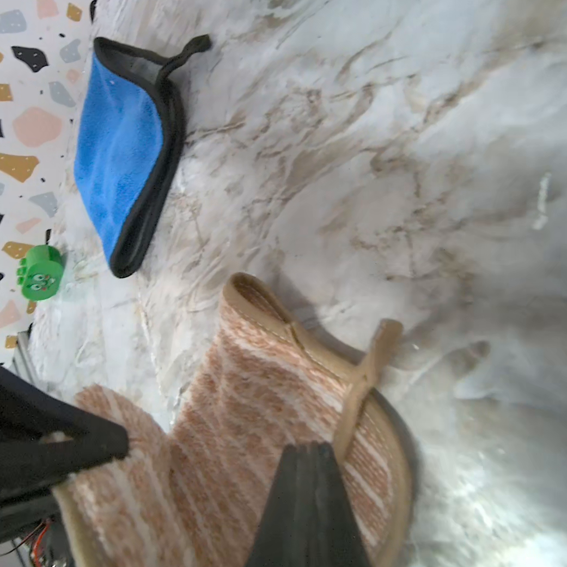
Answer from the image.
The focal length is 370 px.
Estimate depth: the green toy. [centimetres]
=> The depth is 46.3cm.
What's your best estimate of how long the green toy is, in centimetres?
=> Looks like 7.3cm.
